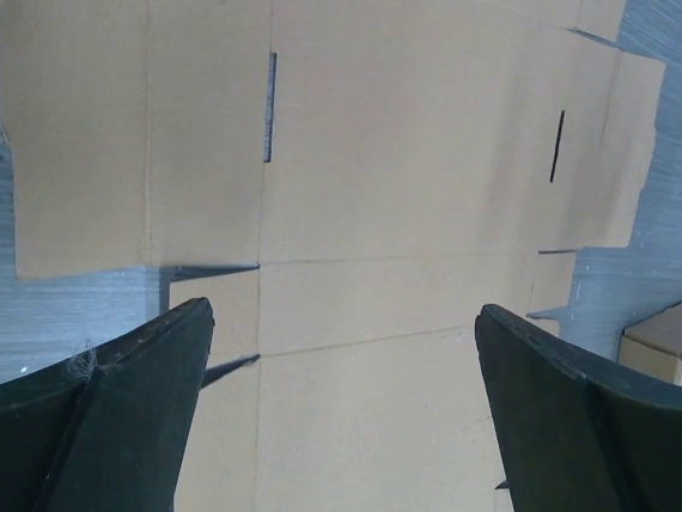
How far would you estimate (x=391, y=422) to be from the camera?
1.211ft

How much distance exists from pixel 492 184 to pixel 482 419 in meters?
0.215

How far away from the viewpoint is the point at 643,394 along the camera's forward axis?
0.074 metres

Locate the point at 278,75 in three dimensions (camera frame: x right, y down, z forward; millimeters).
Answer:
(-35, -101, 261)

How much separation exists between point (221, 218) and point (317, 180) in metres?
0.063

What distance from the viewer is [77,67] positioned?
21.4 centimetres

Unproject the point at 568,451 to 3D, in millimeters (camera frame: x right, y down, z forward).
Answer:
(43, 37, 87)

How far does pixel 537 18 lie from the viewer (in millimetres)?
346

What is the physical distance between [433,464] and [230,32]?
14.48 inches

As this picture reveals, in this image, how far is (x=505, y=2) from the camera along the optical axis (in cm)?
32.8

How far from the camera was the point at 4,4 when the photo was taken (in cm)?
19.6

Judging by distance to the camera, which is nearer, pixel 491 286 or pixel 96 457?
pixel 96 457

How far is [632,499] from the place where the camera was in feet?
0.226

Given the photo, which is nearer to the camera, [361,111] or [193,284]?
[193,284]

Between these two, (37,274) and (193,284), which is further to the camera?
(193,284)

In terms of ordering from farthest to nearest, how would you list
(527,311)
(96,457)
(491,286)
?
1. (527,311)
2. (491,286)
3. (96,457)

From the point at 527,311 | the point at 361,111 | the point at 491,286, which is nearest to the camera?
the point at 361,111

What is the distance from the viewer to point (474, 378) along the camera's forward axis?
1.334 feet

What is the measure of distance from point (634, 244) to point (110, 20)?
1.677 feet

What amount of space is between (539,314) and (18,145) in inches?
16.18

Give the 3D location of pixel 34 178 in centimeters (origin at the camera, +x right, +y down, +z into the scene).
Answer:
(-14.2, -3.6, 21.6)

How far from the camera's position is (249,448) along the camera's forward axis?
0.309 metres

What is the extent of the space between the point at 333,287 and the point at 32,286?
6.61 inches
